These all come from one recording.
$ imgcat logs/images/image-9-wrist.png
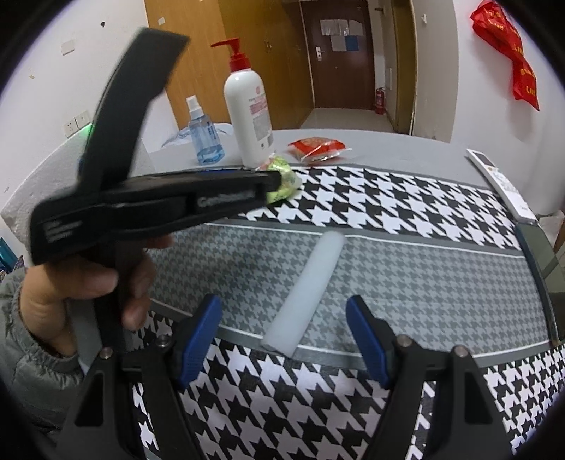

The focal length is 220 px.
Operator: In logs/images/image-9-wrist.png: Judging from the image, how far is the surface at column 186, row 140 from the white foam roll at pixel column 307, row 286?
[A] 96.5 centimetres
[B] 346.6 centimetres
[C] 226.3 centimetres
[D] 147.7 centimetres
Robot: [D]
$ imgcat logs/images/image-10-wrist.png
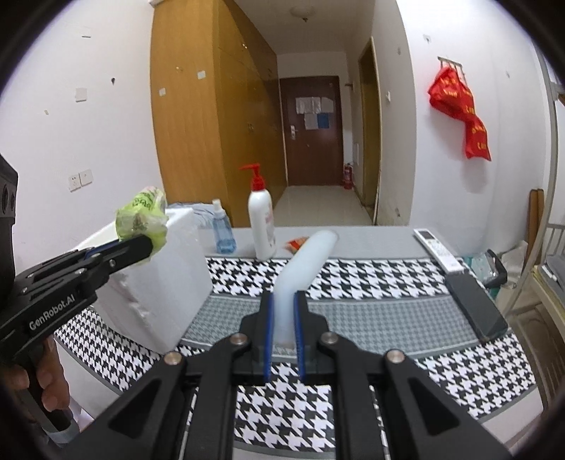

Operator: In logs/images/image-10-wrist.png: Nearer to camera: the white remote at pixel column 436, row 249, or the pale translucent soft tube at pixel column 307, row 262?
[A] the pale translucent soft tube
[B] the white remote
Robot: [A]
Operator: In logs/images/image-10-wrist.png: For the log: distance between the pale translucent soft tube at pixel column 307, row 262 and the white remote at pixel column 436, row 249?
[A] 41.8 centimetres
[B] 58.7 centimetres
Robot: [A]
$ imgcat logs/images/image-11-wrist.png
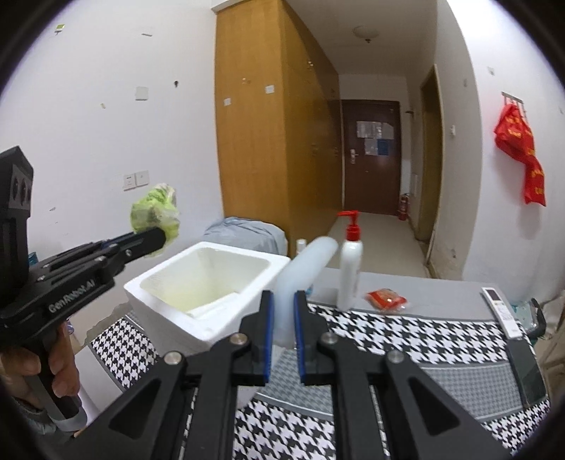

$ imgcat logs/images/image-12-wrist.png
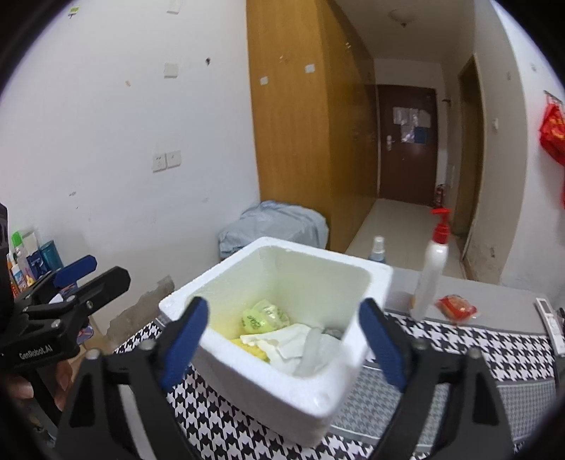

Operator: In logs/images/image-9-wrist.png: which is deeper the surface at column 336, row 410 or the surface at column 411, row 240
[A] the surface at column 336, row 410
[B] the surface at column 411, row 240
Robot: [B]
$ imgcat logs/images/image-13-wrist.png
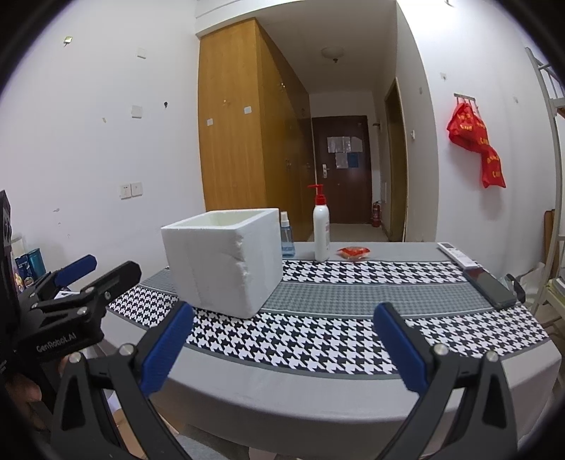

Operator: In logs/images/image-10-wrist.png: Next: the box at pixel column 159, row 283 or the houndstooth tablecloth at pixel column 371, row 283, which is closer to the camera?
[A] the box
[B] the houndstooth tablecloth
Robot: [A]
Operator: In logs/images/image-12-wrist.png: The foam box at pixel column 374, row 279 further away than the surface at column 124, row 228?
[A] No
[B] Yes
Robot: [A]
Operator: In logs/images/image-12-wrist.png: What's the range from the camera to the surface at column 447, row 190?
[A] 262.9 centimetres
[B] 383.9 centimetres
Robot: [A]
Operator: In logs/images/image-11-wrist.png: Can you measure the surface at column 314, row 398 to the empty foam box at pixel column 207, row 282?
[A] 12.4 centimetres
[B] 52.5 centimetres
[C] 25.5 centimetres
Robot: [C]
